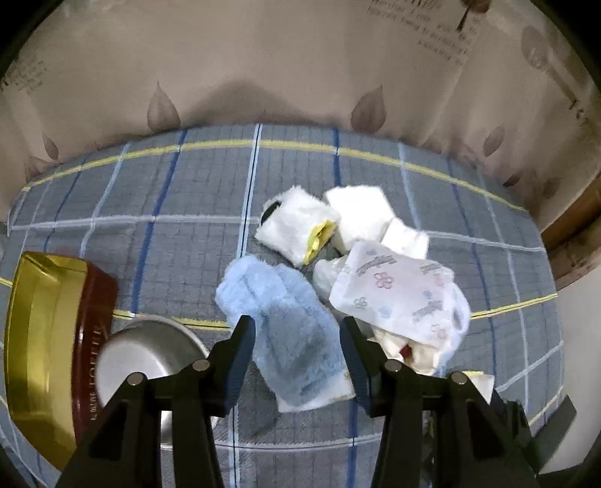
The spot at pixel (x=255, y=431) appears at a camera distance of 152 millimeters.
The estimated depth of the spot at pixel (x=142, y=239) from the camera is 208 millimeters.
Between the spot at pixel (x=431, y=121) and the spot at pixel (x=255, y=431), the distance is 439 millimeters.
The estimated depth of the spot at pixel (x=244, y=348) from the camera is 94 millimeters.
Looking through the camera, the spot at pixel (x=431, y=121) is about 258 millimeters away.
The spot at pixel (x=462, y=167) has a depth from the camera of 322 millimeters.
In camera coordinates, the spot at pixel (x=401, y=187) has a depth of 278 millimeters.
